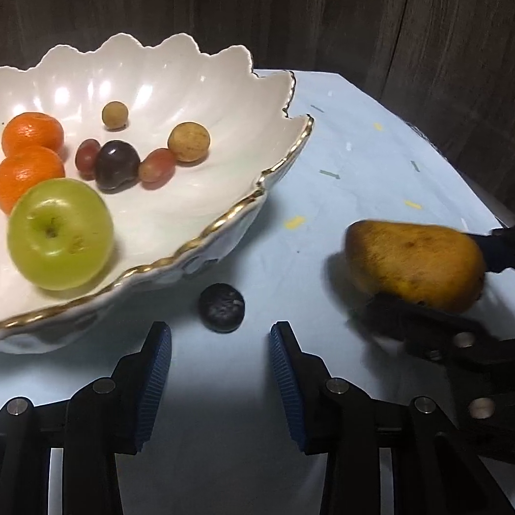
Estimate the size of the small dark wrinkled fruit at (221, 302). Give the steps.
Real size ≈ 2.1 cm
Edges: (221, 283), (221, 332)
Size in the image = 332 - 283 = 49 px
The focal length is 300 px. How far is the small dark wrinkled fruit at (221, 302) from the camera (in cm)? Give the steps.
Depth = focal length * real size / size in the image = 300 * 2.1 / 49 = 12.9 cm
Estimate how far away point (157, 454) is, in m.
0.09
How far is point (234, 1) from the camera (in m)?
0.38
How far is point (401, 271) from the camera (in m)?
0.10
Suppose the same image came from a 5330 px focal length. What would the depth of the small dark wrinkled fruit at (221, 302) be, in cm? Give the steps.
Depth = focal length * real size / size in the image = 5330 * 2.1 / 49 = 228.4 cm
